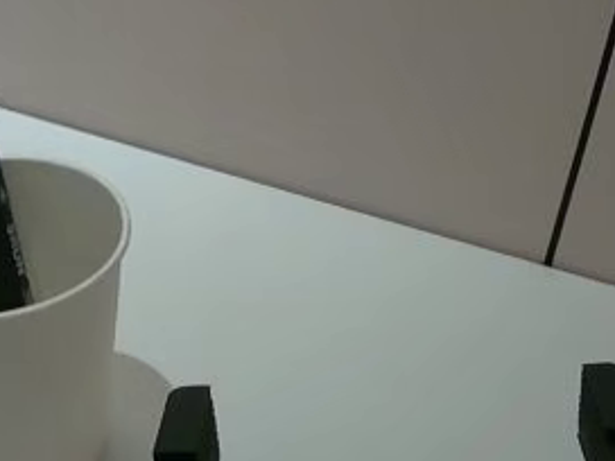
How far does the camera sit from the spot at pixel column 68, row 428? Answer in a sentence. The camera is separated from the spot at pixel column 68, row 428 by 328 mm.
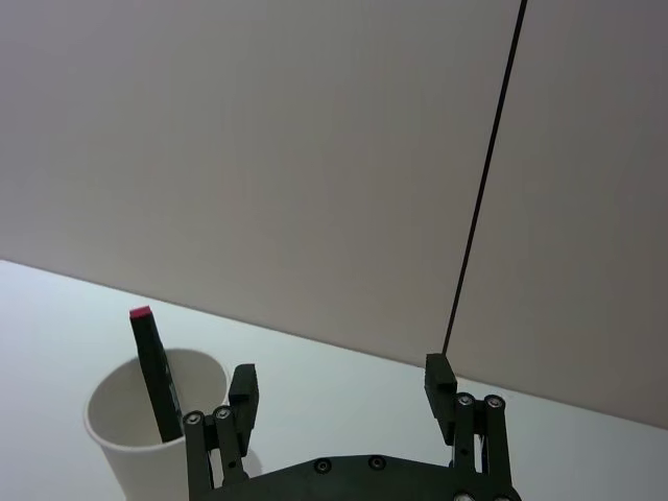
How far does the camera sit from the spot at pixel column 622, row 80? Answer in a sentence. The camera is separated from the spot at pixel column 622, row 80 by 294 mm.
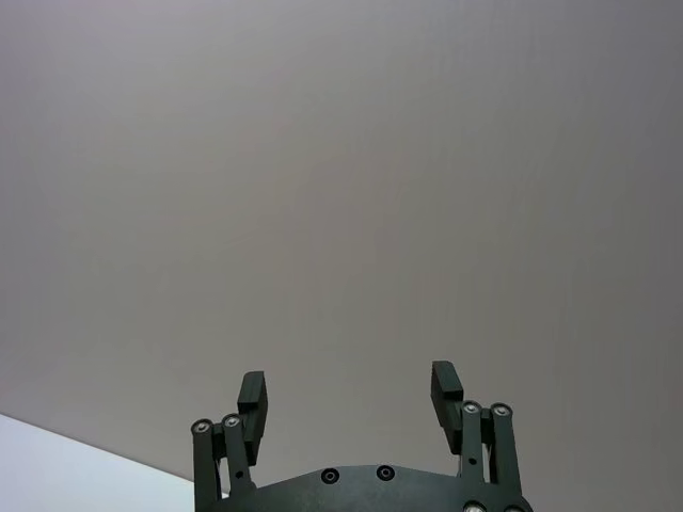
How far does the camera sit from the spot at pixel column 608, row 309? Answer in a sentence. The camera is separated from the spot at pixel column 608, row 309 by 307 mm.
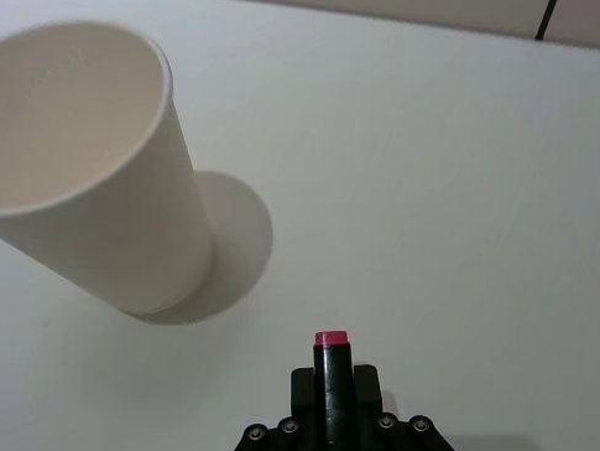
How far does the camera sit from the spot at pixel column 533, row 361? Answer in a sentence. The camera is separated from the spot at pixel column 533, row 361 by 222 mm.
